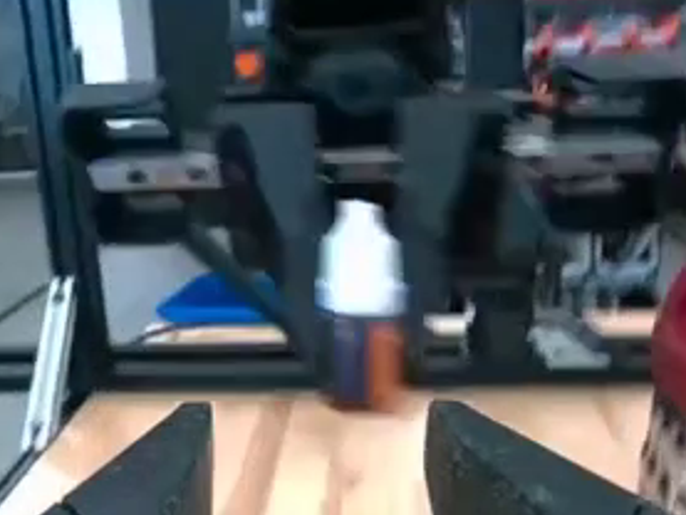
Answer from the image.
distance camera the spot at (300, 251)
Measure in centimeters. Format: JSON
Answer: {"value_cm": 21.5}
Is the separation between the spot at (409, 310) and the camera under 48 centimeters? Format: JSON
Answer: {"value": true}
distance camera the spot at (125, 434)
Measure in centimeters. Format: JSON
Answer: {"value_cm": 61.6}
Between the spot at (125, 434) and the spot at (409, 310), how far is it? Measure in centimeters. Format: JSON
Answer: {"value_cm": 47.6}
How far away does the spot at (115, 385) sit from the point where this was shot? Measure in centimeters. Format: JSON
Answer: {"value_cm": 70.3}
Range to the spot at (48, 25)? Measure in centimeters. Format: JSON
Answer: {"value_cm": 62.9}
